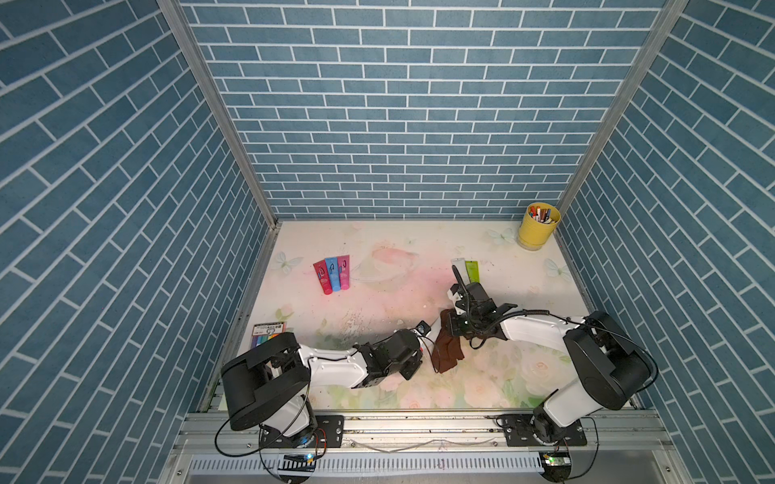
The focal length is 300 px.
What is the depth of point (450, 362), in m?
0.857
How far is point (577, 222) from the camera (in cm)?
112.9
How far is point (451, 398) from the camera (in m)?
0.810
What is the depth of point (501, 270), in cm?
107.8
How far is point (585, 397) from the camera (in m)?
0.525
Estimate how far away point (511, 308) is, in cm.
67.6
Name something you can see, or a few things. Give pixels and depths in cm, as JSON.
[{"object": "red toothpaste tube", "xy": [321, 268], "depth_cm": 106.1}, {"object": "aluminium front rail", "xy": [388, 434], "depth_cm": 75.7}, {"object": "magenta toothpaste tube", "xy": [343, 261], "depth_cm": 108.1}, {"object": "yellow cup", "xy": [540, 219], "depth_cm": 109.5}, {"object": "blue toothpaste tube", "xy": [331, 262], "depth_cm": 108.0}, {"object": "pens in cup", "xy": [543, 215], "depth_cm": 109.3}]
